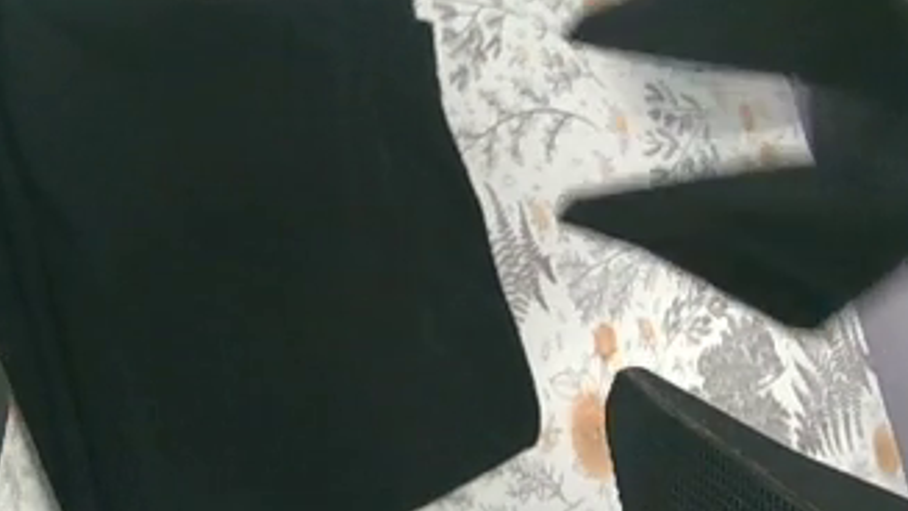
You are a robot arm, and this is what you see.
Question: Project the fingertip-to-black cloth @ 206,206 vector onto the approach axis: how long is it, in m? Return JSON.
Answer: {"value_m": 0.201}

Question: What is the lateral distance, with direction, from the gripper tips to the black cloth @ 206,206, in m? Return JSON. Use signs: + is right.
Answer: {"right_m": -0.038}

